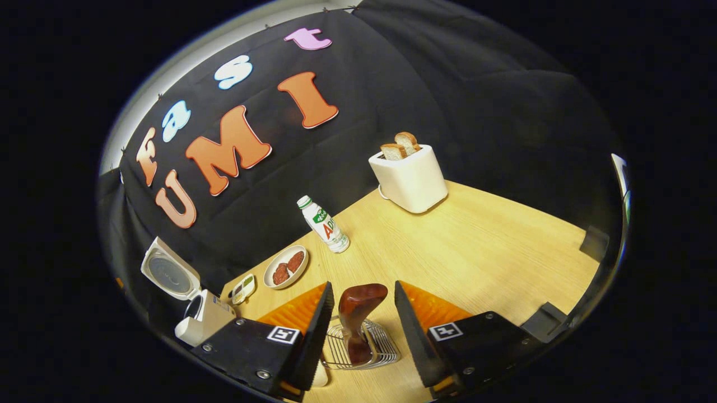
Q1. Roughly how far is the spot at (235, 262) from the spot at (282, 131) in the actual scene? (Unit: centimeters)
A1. Approximately 79.4 centimeters.

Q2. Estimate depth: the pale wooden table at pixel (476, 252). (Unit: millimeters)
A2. Roughly 241 millimeters.

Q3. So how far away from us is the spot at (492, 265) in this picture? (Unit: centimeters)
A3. Roughly 20.3 centimeters.

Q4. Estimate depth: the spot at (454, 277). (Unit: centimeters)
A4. The camera is 22.9 centimeters from the spot at (454, 277).

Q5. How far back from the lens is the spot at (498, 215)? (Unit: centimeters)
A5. The spot at (498, 215) sits about 27.1 centimeters away.

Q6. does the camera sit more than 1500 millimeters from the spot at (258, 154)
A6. Nope.

